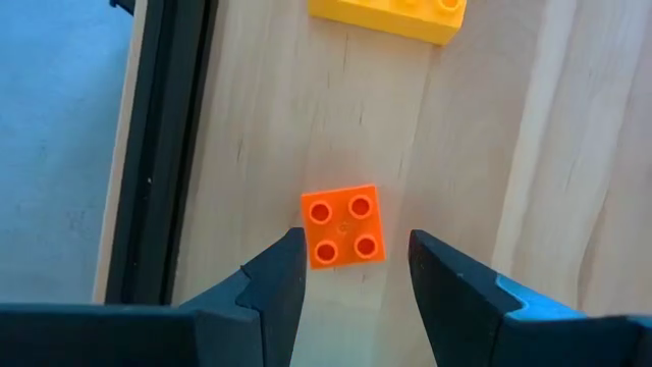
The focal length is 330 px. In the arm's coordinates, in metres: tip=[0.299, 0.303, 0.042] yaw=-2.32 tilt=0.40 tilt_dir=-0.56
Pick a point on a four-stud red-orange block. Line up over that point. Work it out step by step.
Four-stud red-orange block: at (342, 225)
Spot straight below the gripper: (358, 236)
Error right in the image ≈ -0.006 m
Error up in the image ≈ 0.004 m
Image right, in the arm's axes = (cos(yaw), sin(yaw)) = (cos(-2.32), sin(-2.32)) = (-0.681, -0.732)
Image up, in the arm's axes = (-sin(yaw), cos(yaw)) = (0.732, -0.681)
Move = error right × image right + error up × image up = -0.006 × (-0.681, -0.732) + 0.004 × (0.732, -0.681) = (0.007, 0.002) m
New position = tip + move = (0.299, 0.303) + (0.007, 0.002) = (0.306, 0.305) m
Distance to move = √(0.007² + 0.002²) = 0.007 m
Lined up to begin with (within 0.02 m)? 0.007 < 0.02, so yes
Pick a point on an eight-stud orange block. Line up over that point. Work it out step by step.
Eight-stud orange block: at (422, 19)
Spot straight below the gripper: (358, 236)
Error right in the image ≈ 0.027 m
Error up in the image ≈ 0.088 m
Image right, in the arm's axes = (cos(yaw), sin(yaw)) = (cos(-2.32), sin(-2.32)) = (-0.681, -0.732)
Image up, in the arm's axes = (-sin(yaw), cos(yaw)) = (0.732, -0.681)
Move = error right × image right + error up × image up = 0.027 × (-0.681, -0.732) + 0.088 × (0.732, -0.681) = (0.046, -0.080) m
New position = tip + move = (0.299, 0.303) + (0.046, -0.080) = (0.345, 0.223) m
Distance to move = √(0.046² + (-0.080)²) = 0.092 m
Lined up to begin with (within 0.02 m)? 0.092 ≥ 0.02, so no
